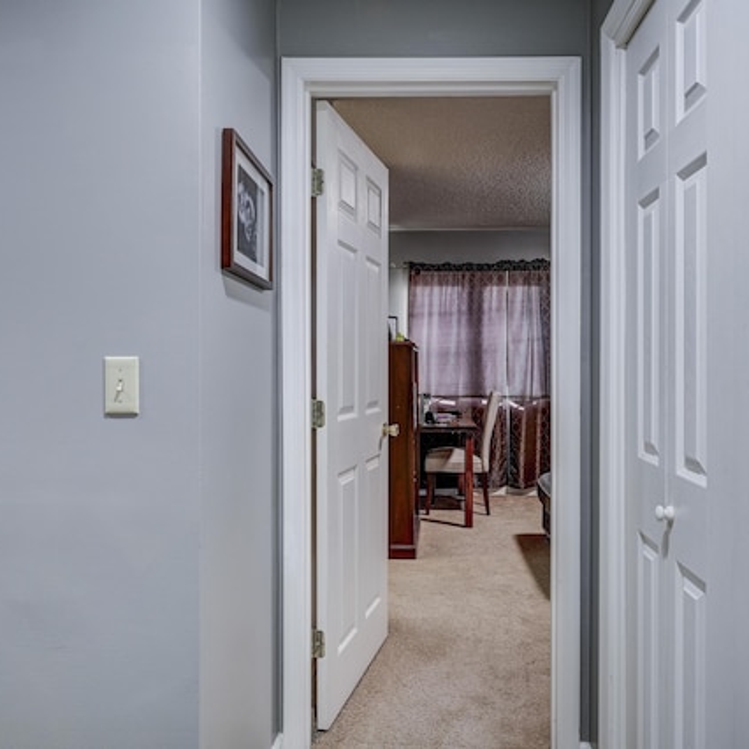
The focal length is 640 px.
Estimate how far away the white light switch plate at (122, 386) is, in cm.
134.0
